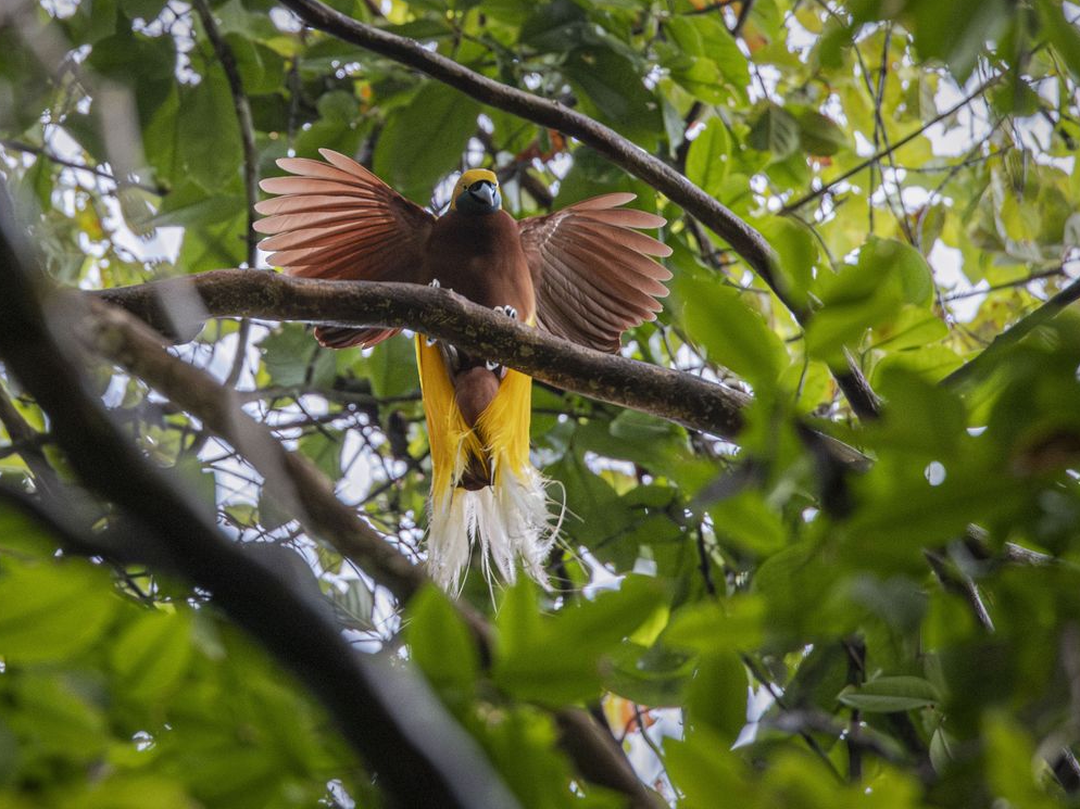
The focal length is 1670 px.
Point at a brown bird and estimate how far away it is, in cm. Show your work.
Position in the image: (486, 270)
Endpoints: (337, 153), (544, 582)
Apparent size = sqrt((544 - 337)^2 + (582 - 153)^2) = 476 px
True size: about 52.8 cm
Distance = focal length * true size / apparent size = 1670 * 52.8 / 476 = 185.2 cm
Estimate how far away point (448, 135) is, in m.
1.718
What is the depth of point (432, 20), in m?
1.685
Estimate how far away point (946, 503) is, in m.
0.863
